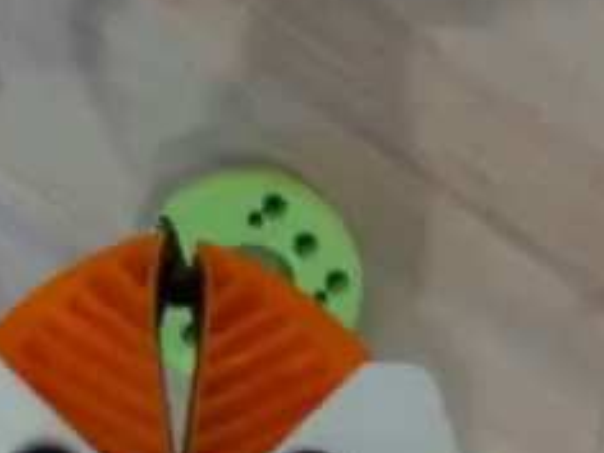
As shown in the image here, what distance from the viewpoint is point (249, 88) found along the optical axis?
0.37m

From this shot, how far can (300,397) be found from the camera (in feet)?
0.44

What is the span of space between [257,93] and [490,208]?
0.10m

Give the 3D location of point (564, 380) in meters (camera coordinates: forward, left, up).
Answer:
(0.418, -0.108, -0.064)

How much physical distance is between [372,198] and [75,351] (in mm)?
257

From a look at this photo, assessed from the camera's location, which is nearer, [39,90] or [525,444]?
[39,90]

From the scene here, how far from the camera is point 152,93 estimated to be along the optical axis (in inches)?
14.35

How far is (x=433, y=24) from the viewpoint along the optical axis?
1.209ft

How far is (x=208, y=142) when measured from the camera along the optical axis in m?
0.37

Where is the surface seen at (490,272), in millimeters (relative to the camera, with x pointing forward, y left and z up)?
(400, -75, -19)

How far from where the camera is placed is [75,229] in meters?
0.38

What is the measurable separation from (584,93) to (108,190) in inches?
7.46

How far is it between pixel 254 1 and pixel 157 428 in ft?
0.85

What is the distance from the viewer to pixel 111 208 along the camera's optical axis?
1.235 ft

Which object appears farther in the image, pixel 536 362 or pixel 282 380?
pixel 536 362

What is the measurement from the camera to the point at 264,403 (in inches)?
5.28

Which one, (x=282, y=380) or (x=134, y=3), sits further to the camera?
(x=134, y=3)
